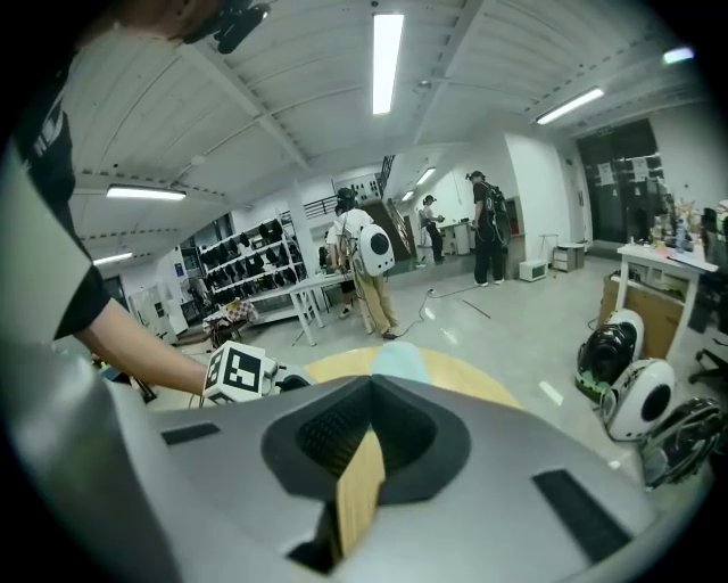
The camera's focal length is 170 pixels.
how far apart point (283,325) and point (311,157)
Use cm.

328cm

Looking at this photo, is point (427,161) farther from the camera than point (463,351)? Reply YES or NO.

YES

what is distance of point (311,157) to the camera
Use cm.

275cm

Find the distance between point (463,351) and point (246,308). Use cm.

326cm

